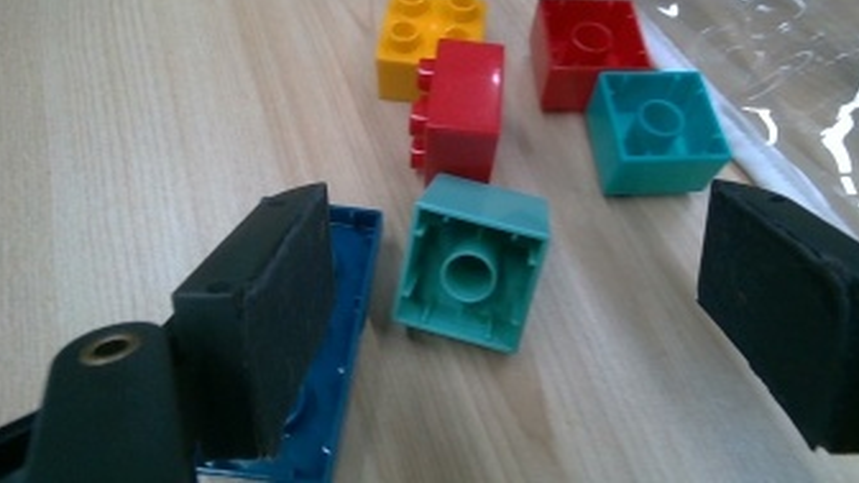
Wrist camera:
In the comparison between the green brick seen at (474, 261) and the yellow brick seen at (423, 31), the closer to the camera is the green brick.
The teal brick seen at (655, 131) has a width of 0.04 m.
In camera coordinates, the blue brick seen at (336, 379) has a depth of 0.13 m.
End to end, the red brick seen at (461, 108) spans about 0.04 m.
